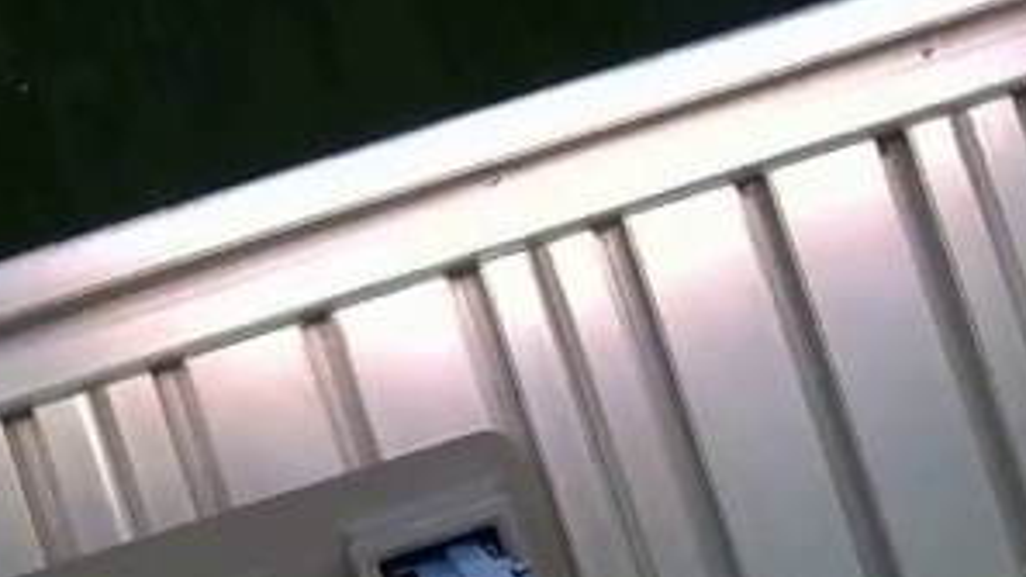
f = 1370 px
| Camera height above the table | 13.9 in. |
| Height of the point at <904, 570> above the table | 0.0 in. |
